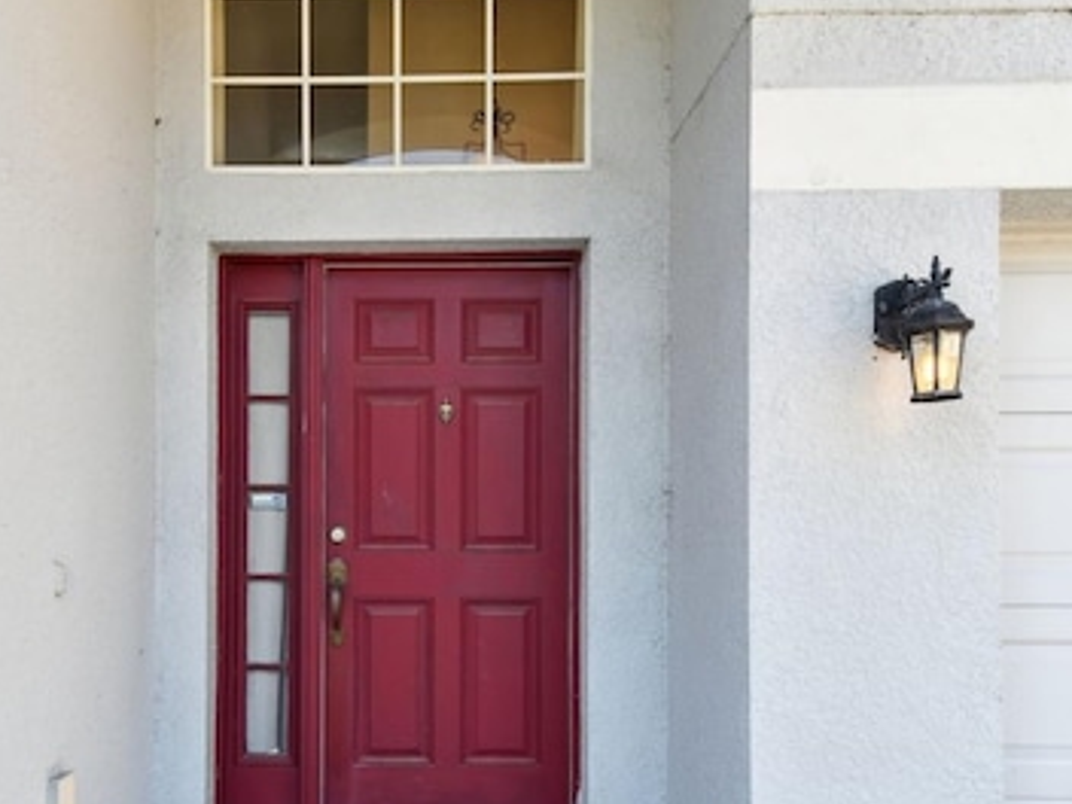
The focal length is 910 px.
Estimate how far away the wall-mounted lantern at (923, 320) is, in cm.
217.3
